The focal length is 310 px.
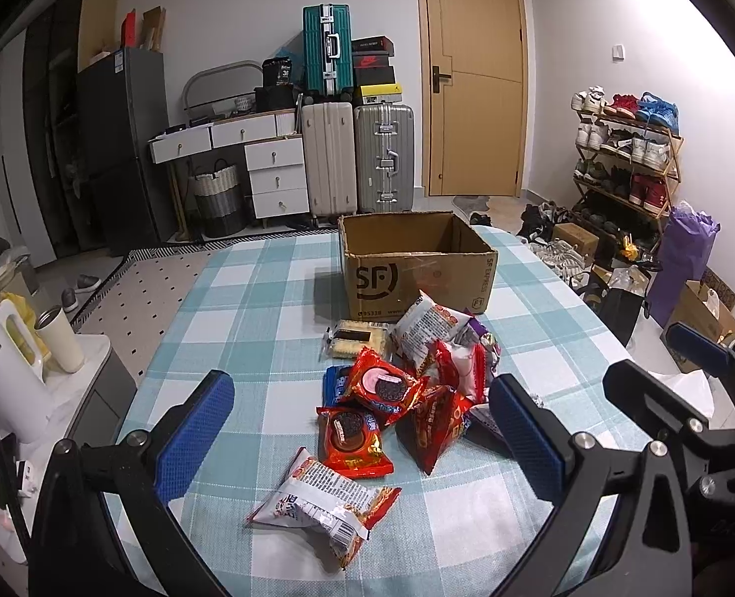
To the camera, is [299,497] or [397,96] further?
[397,96]

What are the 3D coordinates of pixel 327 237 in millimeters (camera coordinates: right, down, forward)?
(-100, -154, 764)

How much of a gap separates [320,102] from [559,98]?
8.108 ft

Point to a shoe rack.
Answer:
(623, 153)

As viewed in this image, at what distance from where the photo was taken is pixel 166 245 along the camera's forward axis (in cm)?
199.2

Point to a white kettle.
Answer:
(6, 367)

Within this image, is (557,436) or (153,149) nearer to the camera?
(557,436)

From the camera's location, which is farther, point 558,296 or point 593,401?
point 558,296

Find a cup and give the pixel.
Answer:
(63, 339)

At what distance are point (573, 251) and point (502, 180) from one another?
1.919 metres

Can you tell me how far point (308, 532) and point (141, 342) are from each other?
1.448 metres

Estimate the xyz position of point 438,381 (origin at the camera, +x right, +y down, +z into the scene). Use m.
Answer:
(0.083, 0.097, 0.343)

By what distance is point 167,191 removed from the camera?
2.038 m

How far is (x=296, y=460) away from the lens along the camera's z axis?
281 millimetres

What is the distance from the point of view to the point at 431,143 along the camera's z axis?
2.837 metres

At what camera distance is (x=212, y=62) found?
172.7 cm

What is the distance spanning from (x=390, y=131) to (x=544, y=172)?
2117mm

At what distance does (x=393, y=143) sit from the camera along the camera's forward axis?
1.919 metres

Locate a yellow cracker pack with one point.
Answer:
(357, 339)

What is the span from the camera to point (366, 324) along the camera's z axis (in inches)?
18.12

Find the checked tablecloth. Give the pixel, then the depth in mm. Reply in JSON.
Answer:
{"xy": [250, 292], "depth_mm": 569}

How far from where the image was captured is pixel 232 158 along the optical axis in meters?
2.050
